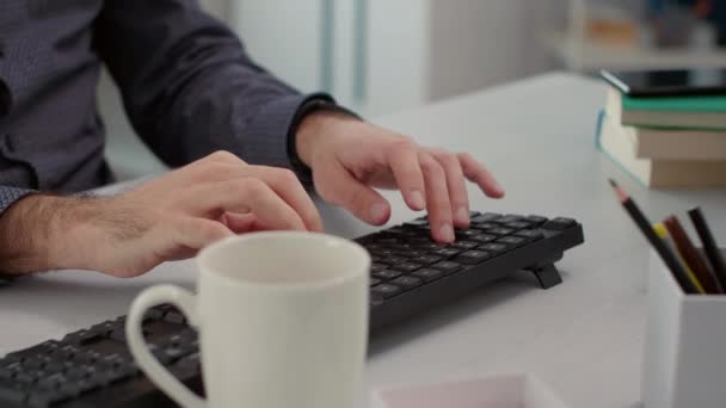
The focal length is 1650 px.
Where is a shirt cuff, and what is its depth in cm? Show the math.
Position in the image: (275, 130)
Opposite edges: (253, 162), (299, 96)
Apparent size = √((299 - 253)² + (162 - 96)²) = 80 px
Real size ≈ 7.8 cm
Depth = focal length × real size / apparent size = 1650 × 7.8 / 80 = 160.9 cm
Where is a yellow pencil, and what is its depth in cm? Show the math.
Position in the image: (675, 251)
Opposite edges: (657, 223), (703, 294)
Apparent size = √((703 - 657)² + (294 - 223)²) = 85 px
Real size ≈ 5.3 cm
Depth = focal length × real size / apparent size = 1650 × 5.3 / 85 = 102.9 cm
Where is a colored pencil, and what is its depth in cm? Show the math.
Position in the image: (653, 239)
Opposite edges: (610, 179), (693, 292)
Apparent size = √((693 - 610)² + (292 - 179)²) = 140 px
Real size ≈ 8.5 cm
Depth = focal length × real size / apparent size = 1650 × 8.5 / 140 = 100.2 cm
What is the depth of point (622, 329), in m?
1.18
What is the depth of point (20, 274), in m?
1.27
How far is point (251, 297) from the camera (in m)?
0.91
